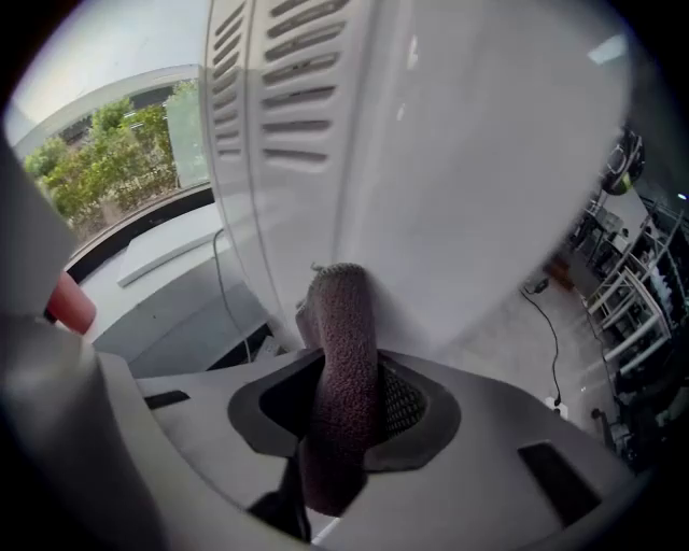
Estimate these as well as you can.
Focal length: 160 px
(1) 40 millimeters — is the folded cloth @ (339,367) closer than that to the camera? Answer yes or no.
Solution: No
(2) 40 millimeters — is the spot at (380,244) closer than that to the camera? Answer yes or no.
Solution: No
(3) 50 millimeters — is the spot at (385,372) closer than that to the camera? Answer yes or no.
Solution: No
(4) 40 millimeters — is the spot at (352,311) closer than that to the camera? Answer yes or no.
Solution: No
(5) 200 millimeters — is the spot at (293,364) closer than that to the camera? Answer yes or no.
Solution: Yes
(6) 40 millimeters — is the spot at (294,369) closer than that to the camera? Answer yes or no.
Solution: No
